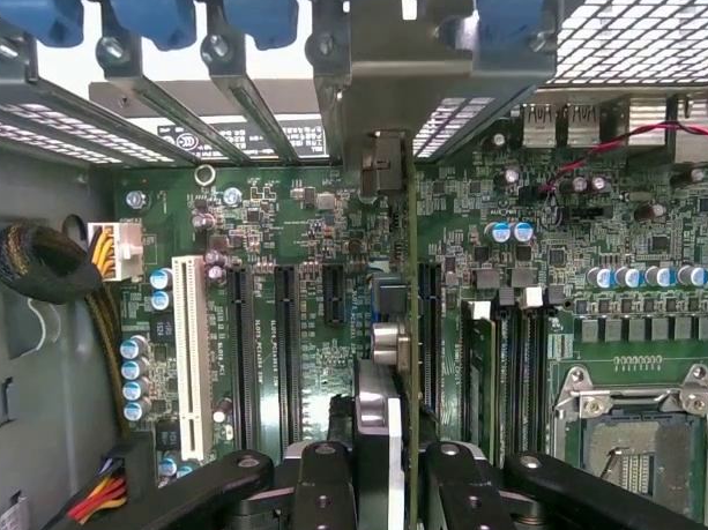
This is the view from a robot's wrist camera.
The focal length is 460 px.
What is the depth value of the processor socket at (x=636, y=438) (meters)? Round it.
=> Roughly 0.20 m.
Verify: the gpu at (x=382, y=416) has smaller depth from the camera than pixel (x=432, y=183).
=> Yep.
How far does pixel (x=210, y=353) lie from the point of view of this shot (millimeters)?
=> Roughly 199 mm.
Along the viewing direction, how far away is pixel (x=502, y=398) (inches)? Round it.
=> Roughly 8 in.
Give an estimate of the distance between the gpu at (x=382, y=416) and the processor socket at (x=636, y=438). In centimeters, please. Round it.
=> Roughly 16 cm.
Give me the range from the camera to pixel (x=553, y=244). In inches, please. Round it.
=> Roughly 8 in.
